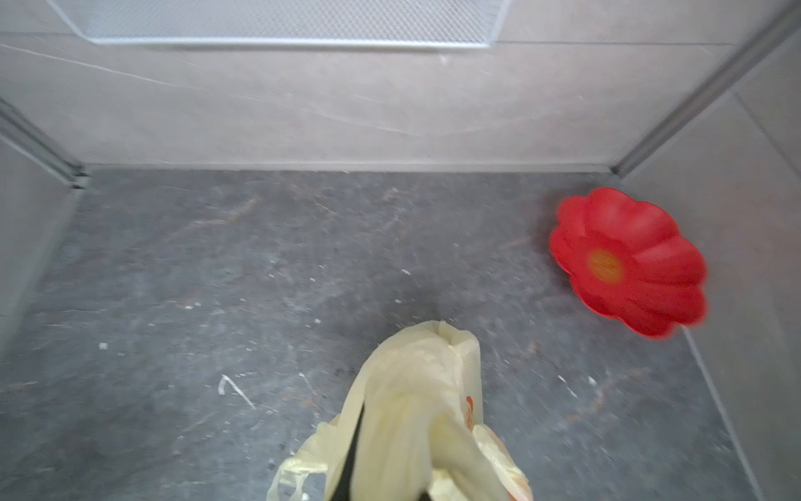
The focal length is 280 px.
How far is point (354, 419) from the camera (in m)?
0.153
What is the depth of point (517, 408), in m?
0.422
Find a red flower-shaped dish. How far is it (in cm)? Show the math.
Pixel: (635, 266)
Endpoints: (605, 316), (658, 207)
Apparent span = sqrt((658 - 605)**2 + (316 - 207)**2) = 121 px
Physical span ~ 22.2 cm
Depth = focal length * physical span / apparent span = 280 * 22.2 / 121 = 51.4 cm
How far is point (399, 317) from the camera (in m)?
0.470
